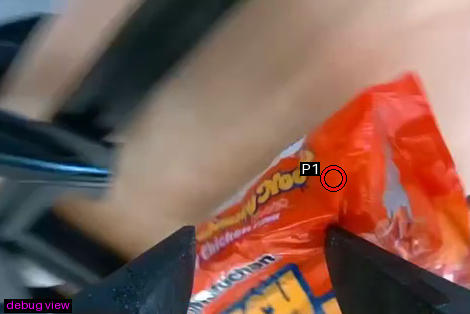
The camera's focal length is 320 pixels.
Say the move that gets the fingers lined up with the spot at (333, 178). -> right by 0.021 m, up by 0.023 m
